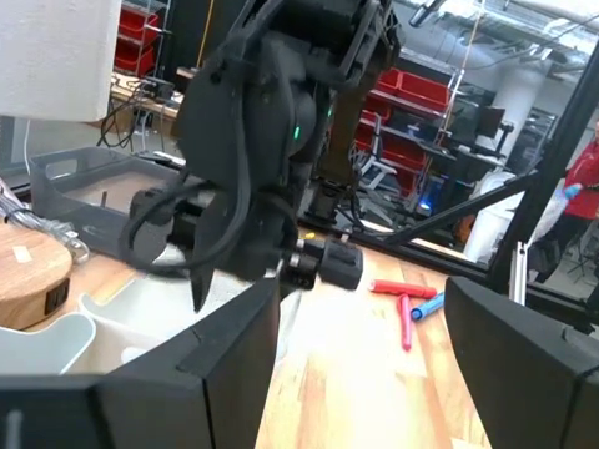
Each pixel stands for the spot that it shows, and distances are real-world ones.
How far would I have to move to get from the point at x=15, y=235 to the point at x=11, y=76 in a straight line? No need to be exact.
8 in
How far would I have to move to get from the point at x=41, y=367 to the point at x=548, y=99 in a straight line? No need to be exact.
213 in
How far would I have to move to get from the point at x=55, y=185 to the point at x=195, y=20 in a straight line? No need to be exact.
194 in
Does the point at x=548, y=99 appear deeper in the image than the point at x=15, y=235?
Yes
